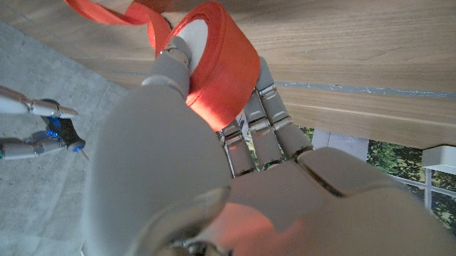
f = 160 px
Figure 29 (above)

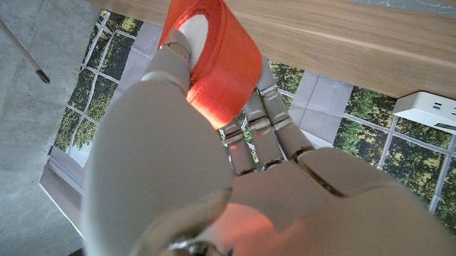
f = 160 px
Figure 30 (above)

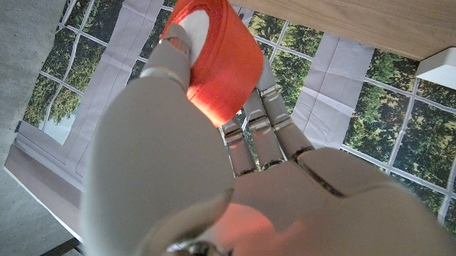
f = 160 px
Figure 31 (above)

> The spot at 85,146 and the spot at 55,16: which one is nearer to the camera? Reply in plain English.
Of the spot at 85,146 and the spot at 55,16, the one in front from the camera's view is the spot at 85,146.
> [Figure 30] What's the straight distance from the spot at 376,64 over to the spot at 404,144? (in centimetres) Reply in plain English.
The vector from the spot at 376,64 to the spot at 404,144 has a length of 23.8 cm.
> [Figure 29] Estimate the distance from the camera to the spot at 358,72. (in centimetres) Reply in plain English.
The distance from the camera to the spot at 358,72 is 25.4 cm.
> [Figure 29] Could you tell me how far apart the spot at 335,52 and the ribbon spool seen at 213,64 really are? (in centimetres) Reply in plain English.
Measured in 3D, the distance from the spot at 335,52 to the ribbon spool seen at 213,64 is 23.0 cm.
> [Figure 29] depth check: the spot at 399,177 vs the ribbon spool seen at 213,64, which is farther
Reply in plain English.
Given the spot at 399,177 and the ribbon spool seen at 213,64, the farther one from the lens is the spot at 399,177.
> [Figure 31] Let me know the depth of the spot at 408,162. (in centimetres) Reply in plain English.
From the lens, the spot at 408,162 is about 41.4 cm away.
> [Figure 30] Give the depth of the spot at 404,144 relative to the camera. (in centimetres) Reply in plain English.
Relative to the camera, the spot at 404,144 sits at a depth of 44.0 cm.
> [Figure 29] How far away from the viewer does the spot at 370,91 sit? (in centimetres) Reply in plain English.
The spot at 370,91 has a depth from the camera of 28.6 cm.
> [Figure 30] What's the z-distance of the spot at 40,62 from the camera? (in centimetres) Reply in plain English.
The spot at 40,62 has a depth from the camera of 71.2 cm.
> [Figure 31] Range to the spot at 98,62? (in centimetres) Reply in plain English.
In camera coordinates, the spot at 98,62 has a depth of 60.6 cm.
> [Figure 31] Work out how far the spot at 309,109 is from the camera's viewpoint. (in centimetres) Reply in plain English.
The camera depth at the spot at 309,109 is 46.4 cm.
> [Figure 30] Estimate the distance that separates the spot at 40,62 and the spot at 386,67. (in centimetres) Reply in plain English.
Going straight from the spot at 40,62 to the spot at 386,67 covers 125.8 cm.
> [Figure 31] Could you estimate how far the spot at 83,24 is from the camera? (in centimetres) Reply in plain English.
The estimated depth of the spot at 83,24 from the camera is 62.5 cm.
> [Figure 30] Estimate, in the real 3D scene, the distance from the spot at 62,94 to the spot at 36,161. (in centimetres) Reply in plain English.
The Euclidean distance from the spot at 62,94 to the spot at 36,161 measures 34.4 cm.
